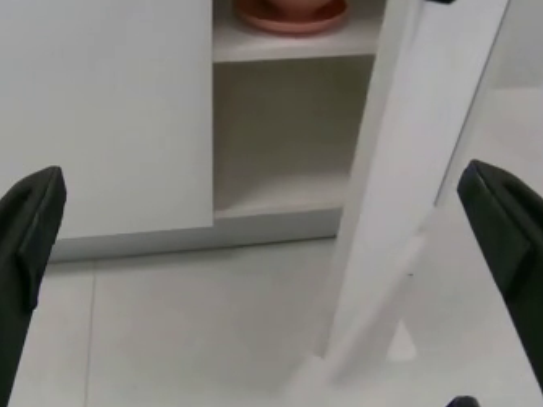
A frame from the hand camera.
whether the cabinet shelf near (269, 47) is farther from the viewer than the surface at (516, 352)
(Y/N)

N

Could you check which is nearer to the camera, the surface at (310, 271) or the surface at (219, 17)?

the surface at (219, 17)

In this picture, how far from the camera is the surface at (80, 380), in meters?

around 0.756 meters

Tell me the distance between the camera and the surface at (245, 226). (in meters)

around 0.957 meters

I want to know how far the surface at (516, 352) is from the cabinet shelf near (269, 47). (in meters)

around 0.605 meters

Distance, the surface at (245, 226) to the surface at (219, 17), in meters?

around 0.363 meters

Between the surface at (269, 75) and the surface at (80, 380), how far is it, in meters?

around 0.725 meters

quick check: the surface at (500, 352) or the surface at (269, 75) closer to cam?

the surface at (500, 352)

